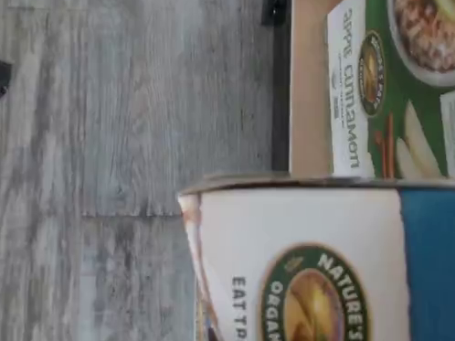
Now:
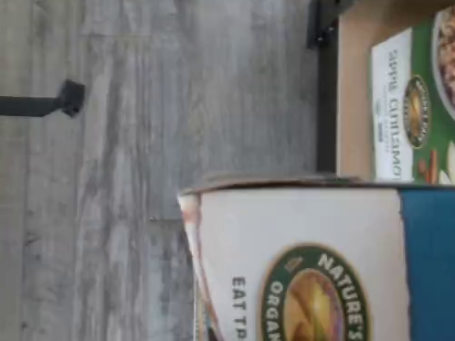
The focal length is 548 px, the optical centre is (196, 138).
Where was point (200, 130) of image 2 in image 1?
[142, 115]
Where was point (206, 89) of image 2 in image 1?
[149, 69]
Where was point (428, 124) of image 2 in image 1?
[384, 86]
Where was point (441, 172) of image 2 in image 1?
[398, 139]
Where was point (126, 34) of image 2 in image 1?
[60, 7]
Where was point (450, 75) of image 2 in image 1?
[407, 21]
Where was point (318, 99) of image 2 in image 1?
[274, 80]
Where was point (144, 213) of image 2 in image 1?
[77, 208]
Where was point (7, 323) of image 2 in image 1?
out of view
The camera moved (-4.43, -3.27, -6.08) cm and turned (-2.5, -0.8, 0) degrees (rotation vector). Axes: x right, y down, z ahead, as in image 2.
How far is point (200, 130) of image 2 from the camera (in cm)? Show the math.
In image 1: (142, 115)
Lens distortion: small
Without the rotation = (142, 115) rotated by (2.5, 0.8, 0) degrees = (150, 91)
Shift in x = 150 - 200 = -50 px
Pixels from centre = 150 - 196 = -46 px
Depth = (focal length · move right - pixels from centre · move ahead) / shift = (548 · (-4.43) - (-46) · (-6.08)) / (-50) = (-2427.64 - 279.68) / (-50) = -2707.32 / (-50) = 54.1 cm
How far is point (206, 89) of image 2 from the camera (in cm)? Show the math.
In image 1: (149, 69)
Lens distortion: small
Without the rotation = (149, 69) rotated by (2.5, 0.8, 0) degrees = (156, 45)
Shift in x = 156 - 206 = -50 px
Pixels from centre = 156 - 196 = -40 px
Depth = (focal length · move right - pixels from centre · move ahead) / shift = (548 · (-4.43) - (-40) · (-6.08)) / (-50) = (-2427.64 - 243.2) / (-50) = -2670.84 / (-50) = 53.4 cm
